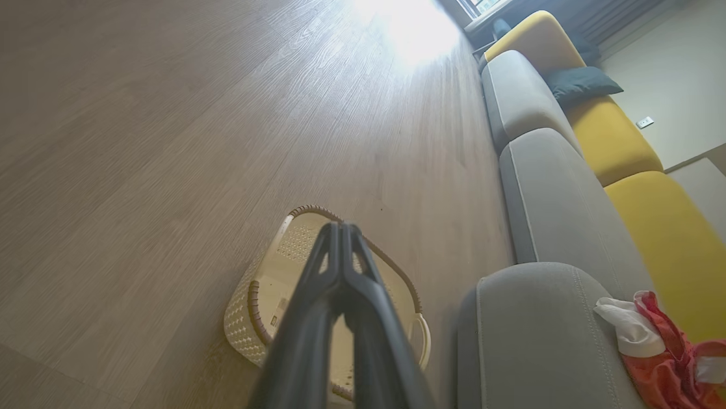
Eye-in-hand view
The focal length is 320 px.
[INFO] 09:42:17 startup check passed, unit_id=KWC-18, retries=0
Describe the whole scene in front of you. I'm looking down at a wood-look floor with a cream woven-style basket below my dark gripper. Along the right is a sofa with grey seats and yellow backs, with a dark teal cushion and some red and white fabric on it. Bright light reflects off the floor near the top.
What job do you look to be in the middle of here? I seem to be tidying up, perhaps putting the red and white cloth on the seat into the container on the floor.
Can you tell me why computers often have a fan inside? A fan moves air over the hot parts, such as the processor, so they don't overheat.
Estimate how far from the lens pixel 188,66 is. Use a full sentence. In this image, the depth of pixel 188,66 is roughly 65.6 cm.
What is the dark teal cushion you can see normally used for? It's normally used for leaning or resting on comfortably while sitting.
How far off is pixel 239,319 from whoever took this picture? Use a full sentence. Pixel 239,319 sits 41.4 cm from the camera.
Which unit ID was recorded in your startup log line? KWC-18
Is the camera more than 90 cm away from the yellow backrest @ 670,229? Yes.
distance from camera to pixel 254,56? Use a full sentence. The camera's distance to pixel 254,56 comes out to 82.1 cm.
